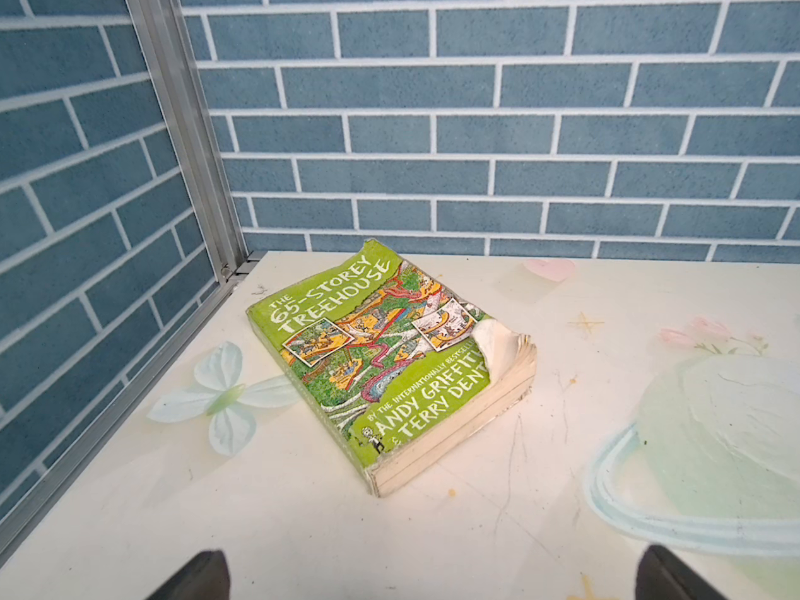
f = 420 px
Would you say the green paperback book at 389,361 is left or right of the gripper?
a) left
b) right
a)
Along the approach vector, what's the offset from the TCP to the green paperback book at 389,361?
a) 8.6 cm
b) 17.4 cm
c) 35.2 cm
b)
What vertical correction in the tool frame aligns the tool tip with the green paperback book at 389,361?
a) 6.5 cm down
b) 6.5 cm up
a)
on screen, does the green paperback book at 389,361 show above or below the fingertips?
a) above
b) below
a)
